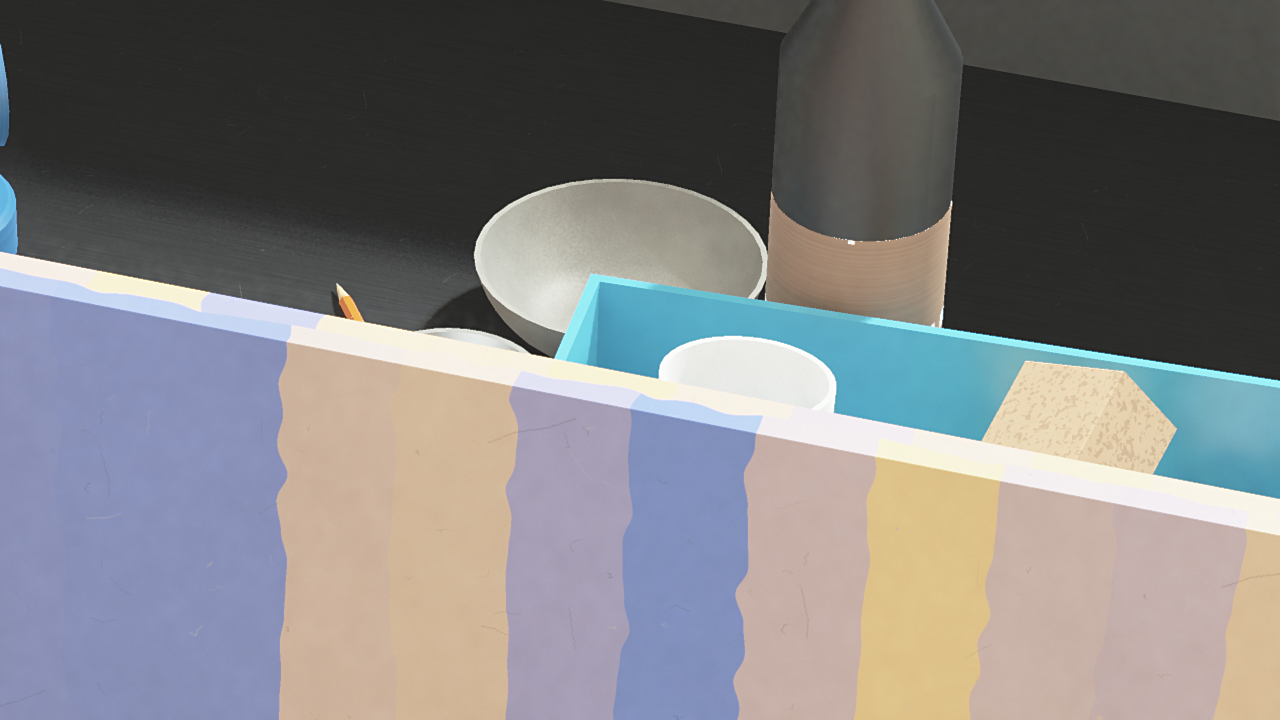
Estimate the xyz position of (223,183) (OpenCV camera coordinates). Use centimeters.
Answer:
(-22.4, -9.5, 283.6)

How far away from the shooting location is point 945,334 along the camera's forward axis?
8.289 feet

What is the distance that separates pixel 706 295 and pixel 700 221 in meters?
0.21

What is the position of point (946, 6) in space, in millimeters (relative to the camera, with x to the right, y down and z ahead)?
(172, -198, 2948)

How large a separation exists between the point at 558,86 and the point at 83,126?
265mm

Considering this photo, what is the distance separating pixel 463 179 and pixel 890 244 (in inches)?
15.20

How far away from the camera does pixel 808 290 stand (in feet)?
8.37

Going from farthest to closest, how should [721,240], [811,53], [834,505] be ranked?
[721,240], [811,53], [834,505]

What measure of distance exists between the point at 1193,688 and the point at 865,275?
0.77 metres

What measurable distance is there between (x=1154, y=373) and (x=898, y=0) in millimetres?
217

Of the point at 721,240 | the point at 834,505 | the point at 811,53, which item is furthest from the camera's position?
the point at 721,240

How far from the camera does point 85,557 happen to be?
1.90 metres

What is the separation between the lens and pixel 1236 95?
9.600ft

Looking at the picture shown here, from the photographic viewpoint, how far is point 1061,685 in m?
1.81

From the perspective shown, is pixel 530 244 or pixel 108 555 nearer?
pixel 108 555

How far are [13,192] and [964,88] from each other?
54.5cm

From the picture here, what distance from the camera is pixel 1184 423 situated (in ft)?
8.28

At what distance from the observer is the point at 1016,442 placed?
7.957 feet

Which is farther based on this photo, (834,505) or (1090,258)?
(1090,258)

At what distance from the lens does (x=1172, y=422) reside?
2524 mm

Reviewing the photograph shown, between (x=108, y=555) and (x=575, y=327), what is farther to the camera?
(x=575, y=327)

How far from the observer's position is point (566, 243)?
276.1 centimetres

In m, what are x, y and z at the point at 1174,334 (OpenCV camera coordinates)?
(0.279, -0.013, 2.748)
